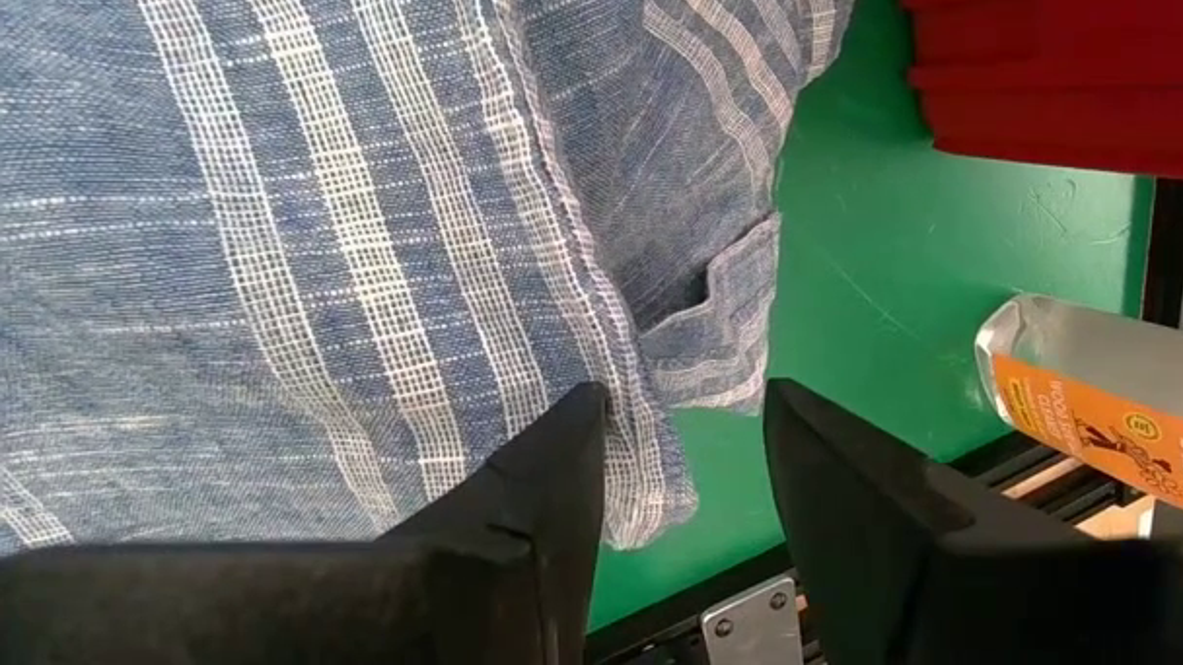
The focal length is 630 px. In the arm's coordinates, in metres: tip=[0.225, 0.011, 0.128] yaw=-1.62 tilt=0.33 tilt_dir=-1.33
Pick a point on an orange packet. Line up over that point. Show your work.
Orange packet: pixel (1090, 403)
Going straight down, the gripper lands at: (529, 269)
Offset right in the picture ≈ 0.249 m
Offset up in the picture ≈ -0.067 m
Picture right, in the arm's axes = (cos(yaw), sin(yaw)) = (cos(-1.62), sin(-1.62)) = (-0.049, -0.999)
Picture up, in the arm's axes = (-sin(yaw), cos(yaw)) = (0.999, -0.049)
Move = offset right × picture right + offset up × picture up = 0.249 × (-0.049, -0.999) + (-0.067) × (0.999, -0.049) = (-0.079, -0.245) m
New position = tip + move = (0.225, 0.011) + (-0.079, -0.245) = (0.146, -0.234) m
Length of the move = √((-0.079)² + (-0.245)²) = 0.257 m
Lined up before the move (within 0.02 m)? 0.257 ≥ 0.02, so no
